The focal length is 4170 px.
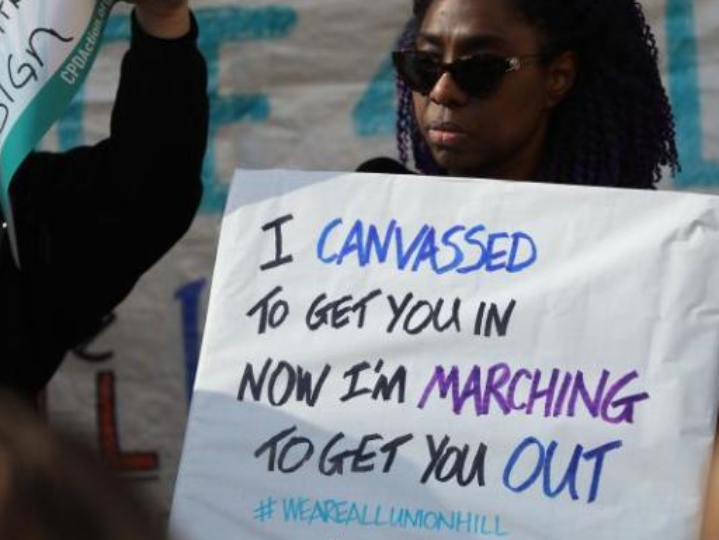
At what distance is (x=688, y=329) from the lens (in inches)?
226

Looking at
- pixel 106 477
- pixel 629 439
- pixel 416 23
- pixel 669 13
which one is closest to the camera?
pixel 106 477

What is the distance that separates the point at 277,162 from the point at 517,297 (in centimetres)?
320

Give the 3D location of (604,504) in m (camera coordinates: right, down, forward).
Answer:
(0.33, 0.32, 5.63)

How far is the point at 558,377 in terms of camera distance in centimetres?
582

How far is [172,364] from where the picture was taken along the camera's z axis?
9067 millimetres

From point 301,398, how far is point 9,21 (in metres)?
1.01

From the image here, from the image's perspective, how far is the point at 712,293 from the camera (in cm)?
576

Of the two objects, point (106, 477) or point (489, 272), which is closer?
point (106, 477)

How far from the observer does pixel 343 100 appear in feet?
29.7

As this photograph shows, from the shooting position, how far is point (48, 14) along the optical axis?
6630 millimetres

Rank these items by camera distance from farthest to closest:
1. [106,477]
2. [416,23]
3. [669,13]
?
[669,13] → [416,23] → [106,477]

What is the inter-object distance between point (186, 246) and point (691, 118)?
1.14m

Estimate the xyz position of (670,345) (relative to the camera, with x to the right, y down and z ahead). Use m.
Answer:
(0.43, 0.10, 5.74)

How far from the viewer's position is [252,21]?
906 cm

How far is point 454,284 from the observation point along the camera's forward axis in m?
5.98

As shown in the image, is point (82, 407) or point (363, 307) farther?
point (82, 407)

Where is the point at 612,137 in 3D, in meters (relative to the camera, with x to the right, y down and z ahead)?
(0.40, -0.21, 6.52)

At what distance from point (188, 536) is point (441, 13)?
1.06 meters

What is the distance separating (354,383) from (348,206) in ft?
1.03

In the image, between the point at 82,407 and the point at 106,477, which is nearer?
the point at 106,477

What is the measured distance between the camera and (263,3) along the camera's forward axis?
9.06 m

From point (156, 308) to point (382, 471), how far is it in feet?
10.9
